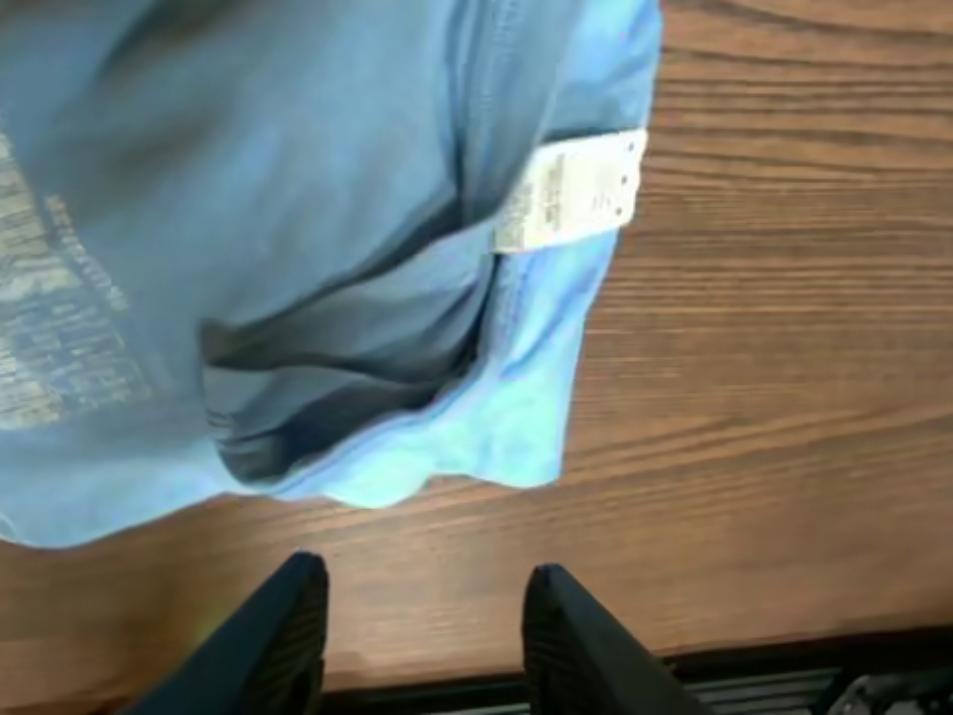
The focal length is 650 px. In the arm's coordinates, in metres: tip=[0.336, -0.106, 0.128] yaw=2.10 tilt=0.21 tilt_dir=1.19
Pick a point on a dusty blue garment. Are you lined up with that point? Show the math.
Dusty blue garment: at (161, 300)
Spot straight below the gripper: (384, 290)
Gap right in the picture ≈ -0.056 m
Gap up in the picture ≈ -0.001 m
Picture right, in the arm's axes = (cos(yaw), sin(yaw)) = (cos(2.10), sin(2.10)) = (-0.505, 0.863)
Picture up, in the arm's axes = (-sin(yaw), cos(yaw)) = (-0.863, -0.505)
Move = gap right * picture right + gap up * picture up = -0.056 * (-0.505, 0.863) + (-0.001) * (-0.863, -0.505) = (0.029, -0.048) m
Target = tip + move = (0.336, -0.106) + (0.029, -0.048) = (0.365, -0.154) m
Length of the move = sqrt(0.029^2 + (-0.048)^2) = 0.056 m
Lined up (within 0.02 m)? 0.056 >= 0.02, so no
